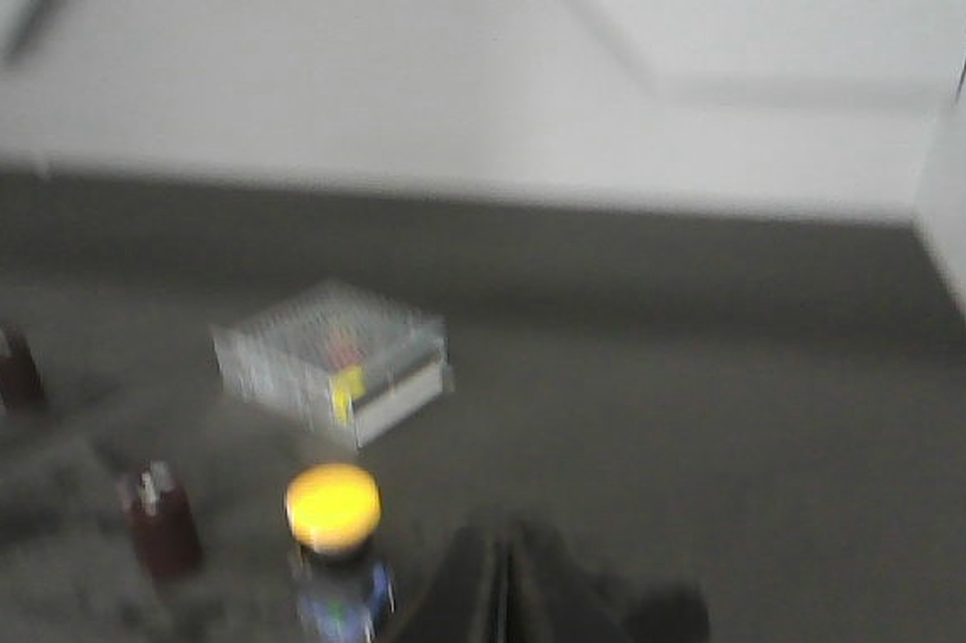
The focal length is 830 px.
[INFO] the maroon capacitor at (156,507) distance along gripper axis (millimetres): 247
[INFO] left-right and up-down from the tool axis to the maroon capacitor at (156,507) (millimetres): left 159, then down 128
